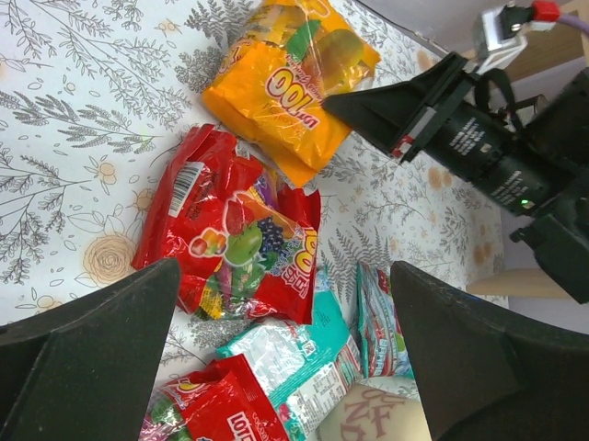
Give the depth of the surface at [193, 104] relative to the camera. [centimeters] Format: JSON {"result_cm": 33.7}
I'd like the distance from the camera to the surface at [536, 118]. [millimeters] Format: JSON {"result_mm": 280}
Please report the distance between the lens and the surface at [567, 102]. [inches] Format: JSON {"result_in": 10.1}
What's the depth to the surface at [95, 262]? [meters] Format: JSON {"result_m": 0.273}
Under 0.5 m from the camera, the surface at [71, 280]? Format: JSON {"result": true}
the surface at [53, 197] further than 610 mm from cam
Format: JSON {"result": false}
